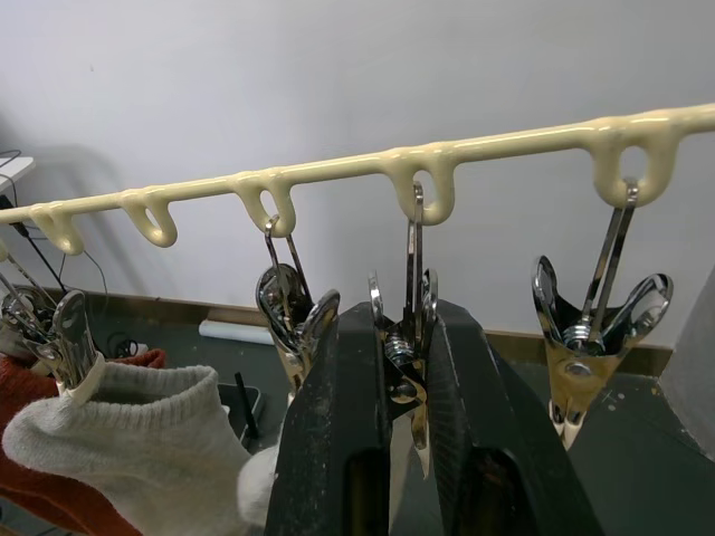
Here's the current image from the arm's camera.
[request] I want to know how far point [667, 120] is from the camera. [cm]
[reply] Depth: 8.4 cm.
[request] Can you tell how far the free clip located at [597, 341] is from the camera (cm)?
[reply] I'd estimate 10.0 cm.
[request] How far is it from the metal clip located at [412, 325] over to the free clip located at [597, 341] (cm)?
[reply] The distance is about 4.4 cm.
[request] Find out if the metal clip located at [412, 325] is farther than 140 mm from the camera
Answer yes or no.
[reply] no
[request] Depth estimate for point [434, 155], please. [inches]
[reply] Point [434, 155] sits about 3.7 in away.
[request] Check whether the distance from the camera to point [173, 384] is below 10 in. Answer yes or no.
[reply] yes
